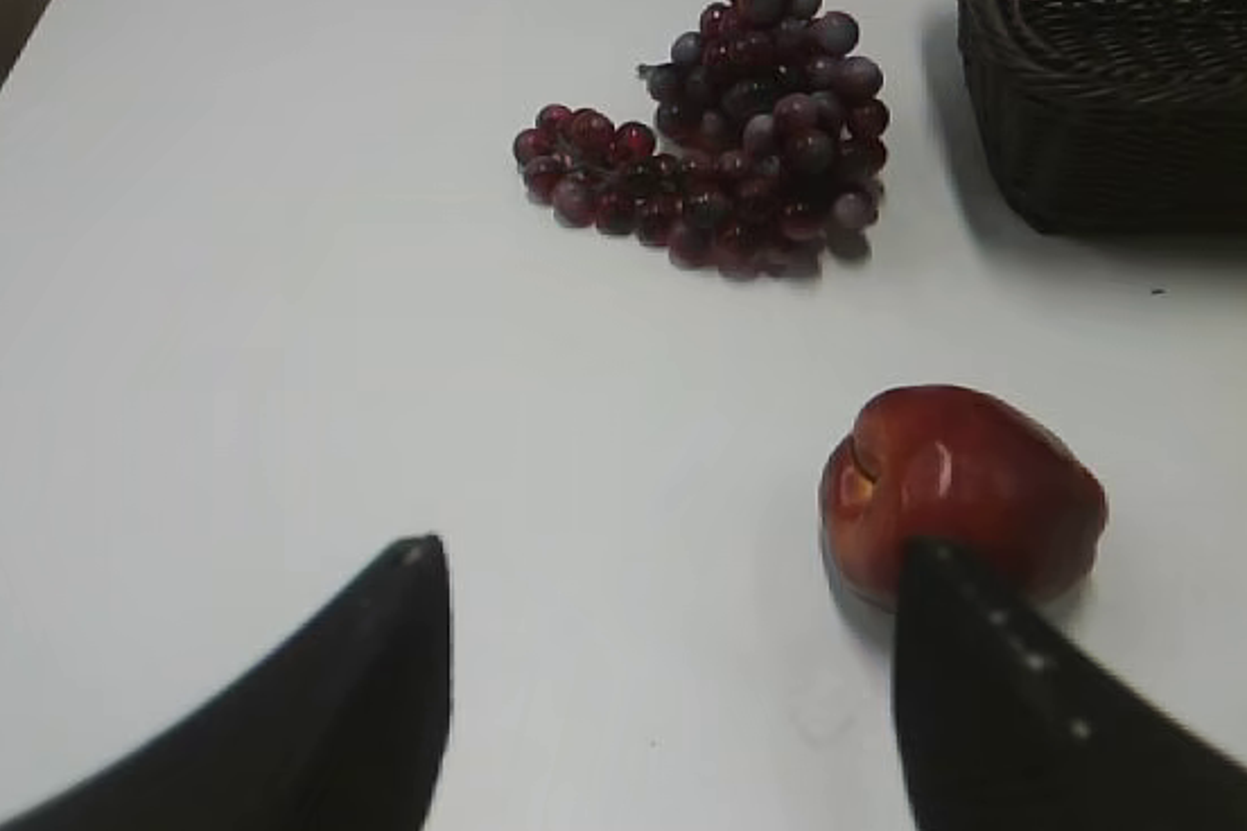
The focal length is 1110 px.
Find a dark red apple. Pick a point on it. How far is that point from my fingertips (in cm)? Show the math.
Where the fingertips would meet: at (673, 623), depth ≈ 12.0 cm
Dark red apple: at (945, 461), depth ≈ 31.4 cm
Forward = object depth − fingertip depth = 31.4 − 12.0 = 19.4 cm
Right of the fingertips ≈ 8.0 cm
Down from the fingertips ≈ 0.7 cm
Distance = √(forward² + right² + down²) = √(19.4² + 8.0² + 0.7²) = 21.0 cm
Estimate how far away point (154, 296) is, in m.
0.448
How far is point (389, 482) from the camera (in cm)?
39.0
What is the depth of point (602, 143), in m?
0.469
